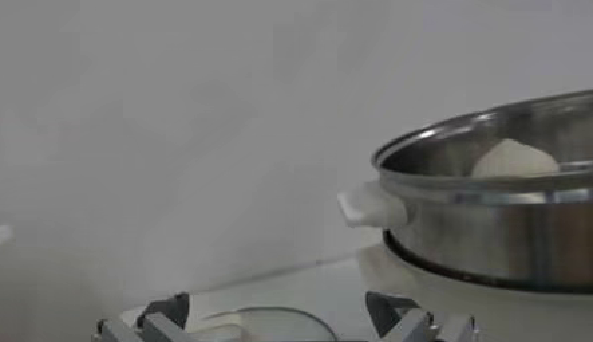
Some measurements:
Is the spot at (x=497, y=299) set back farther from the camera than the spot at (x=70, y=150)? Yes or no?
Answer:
No.
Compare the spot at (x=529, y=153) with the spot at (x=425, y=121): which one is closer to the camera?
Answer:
The spot at (x=529, y=153).
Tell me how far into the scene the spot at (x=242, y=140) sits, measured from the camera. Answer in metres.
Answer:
Approximately 0.705 m.
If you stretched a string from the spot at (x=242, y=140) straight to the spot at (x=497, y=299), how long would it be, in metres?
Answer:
Approximately 0.486 m.
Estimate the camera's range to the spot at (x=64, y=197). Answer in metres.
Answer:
Approximately 0.697 m.
